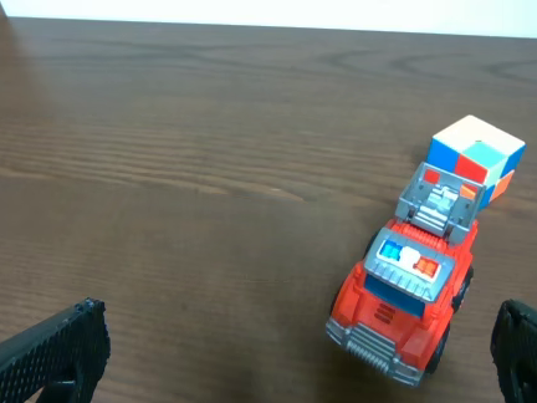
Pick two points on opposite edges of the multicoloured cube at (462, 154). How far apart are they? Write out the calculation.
Physical size ≈ 6.8 cm
Edges: (432, 139), (510, 178)
Apparent size = sqrt((510 - 432)^2 + (178 - 139)^2) = 87 px
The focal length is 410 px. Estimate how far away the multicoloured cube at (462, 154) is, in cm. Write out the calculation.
Distance = focal length * physical size / apparent size = 410 * 6.8 / 87 = 32.0 cm
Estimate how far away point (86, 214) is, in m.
0.321
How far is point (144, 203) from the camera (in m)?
0.328
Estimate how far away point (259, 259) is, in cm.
28.7
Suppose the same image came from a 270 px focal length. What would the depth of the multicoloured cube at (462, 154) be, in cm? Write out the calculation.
Distance = focal length * physical size / apparent size = 270 * 6.8 / 87 = 21.1 cm
